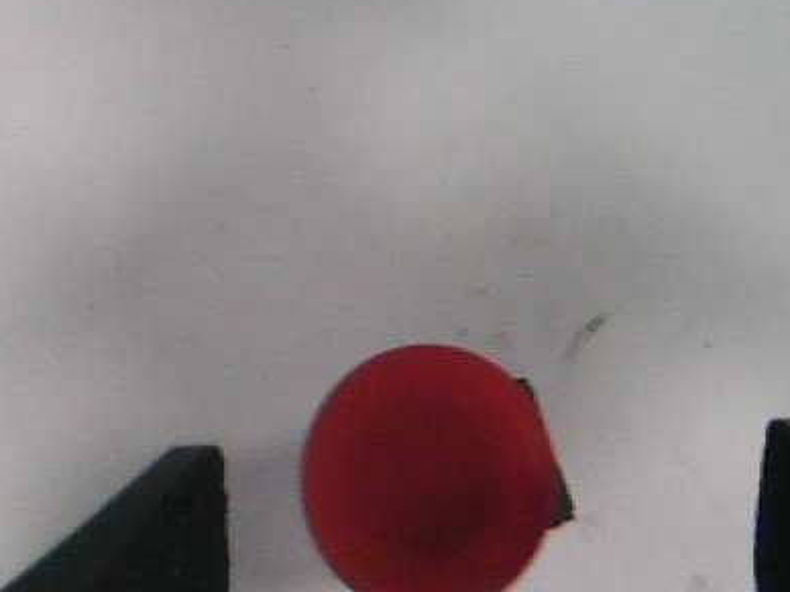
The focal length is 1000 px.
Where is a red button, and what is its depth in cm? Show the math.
Position in the image: (428, 468)
Opposite edges: (307, 519), (549, 439)
Size in pixels = sqrt((549 - 307)^2 + (519 - 439)^2) = 255 px
True size ≈ 4.0 cm
Distance from the camera = focal length * true size / size in pixels = 1000 * 4.0 / 255 = 15.7 cm
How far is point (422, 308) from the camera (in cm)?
23.4
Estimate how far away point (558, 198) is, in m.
0.24
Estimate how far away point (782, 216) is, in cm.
23.3
